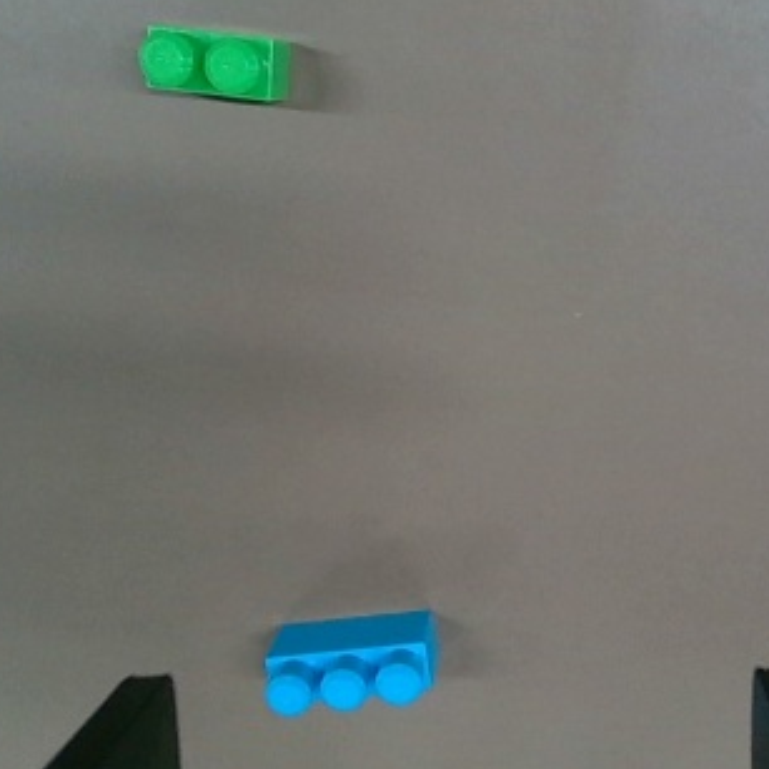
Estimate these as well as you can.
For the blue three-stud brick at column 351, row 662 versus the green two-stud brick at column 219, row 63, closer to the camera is the green two-stud brick.
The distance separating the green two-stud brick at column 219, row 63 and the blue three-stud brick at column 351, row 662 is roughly 13.2 inches.
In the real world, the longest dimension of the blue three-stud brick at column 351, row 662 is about 4.0 inches.
